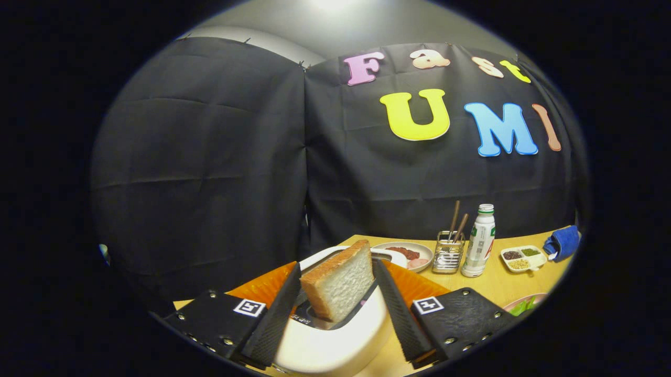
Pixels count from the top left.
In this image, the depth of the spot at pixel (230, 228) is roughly 58.9 cm.
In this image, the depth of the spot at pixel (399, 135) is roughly 68.7 cm.
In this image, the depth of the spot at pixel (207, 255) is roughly 49.0 cm.
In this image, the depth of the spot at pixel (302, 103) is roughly 90.2 cm.
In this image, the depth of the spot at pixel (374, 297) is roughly 11.6 cm.
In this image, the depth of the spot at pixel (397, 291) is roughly 8.5 cm.
